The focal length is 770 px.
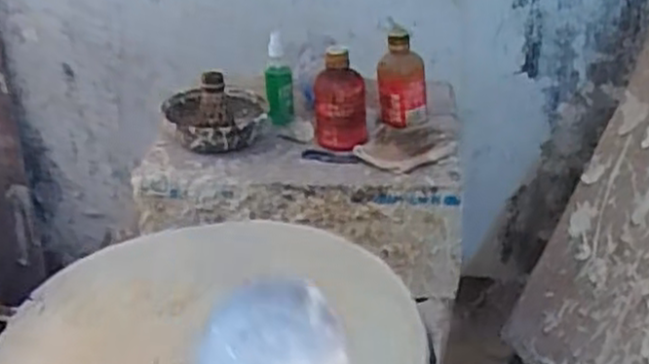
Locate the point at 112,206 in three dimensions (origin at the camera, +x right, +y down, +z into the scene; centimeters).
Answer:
(-50.1, 6.0, 189.6)

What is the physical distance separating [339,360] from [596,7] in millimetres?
1229

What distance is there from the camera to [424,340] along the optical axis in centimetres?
70.8

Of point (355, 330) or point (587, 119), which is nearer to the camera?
point (355, 330)

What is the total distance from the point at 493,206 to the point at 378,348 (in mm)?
1185

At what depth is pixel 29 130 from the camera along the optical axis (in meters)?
1.799

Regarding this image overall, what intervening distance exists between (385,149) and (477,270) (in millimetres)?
923

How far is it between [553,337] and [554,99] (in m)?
0.572

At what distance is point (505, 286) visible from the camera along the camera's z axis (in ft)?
6.114

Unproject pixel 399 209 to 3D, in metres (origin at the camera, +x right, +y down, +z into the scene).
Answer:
(0.099, 0.036, 1.002)

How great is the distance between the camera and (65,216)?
190.6 centimetres

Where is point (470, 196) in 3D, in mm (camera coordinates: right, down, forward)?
(352, 34, 1823)

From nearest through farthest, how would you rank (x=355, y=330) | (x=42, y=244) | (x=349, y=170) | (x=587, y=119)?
1. (x=355, y=330)
2. (x=349, y=170)
3. (x=587, y=119)
4. (x=42, y=244)

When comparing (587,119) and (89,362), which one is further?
(587,119)

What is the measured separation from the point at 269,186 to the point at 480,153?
854 millimetres

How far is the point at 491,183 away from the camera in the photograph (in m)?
1.776

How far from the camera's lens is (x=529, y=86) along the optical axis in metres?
1.605

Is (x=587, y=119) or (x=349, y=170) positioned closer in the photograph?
(x=349, y=170)

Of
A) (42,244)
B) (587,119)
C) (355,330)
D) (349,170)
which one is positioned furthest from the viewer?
(42,244)

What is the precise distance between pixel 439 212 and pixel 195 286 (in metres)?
0.364

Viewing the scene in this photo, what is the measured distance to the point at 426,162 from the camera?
102.2cm

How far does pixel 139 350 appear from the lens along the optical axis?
2.314 ft

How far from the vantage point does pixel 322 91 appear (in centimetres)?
102.2
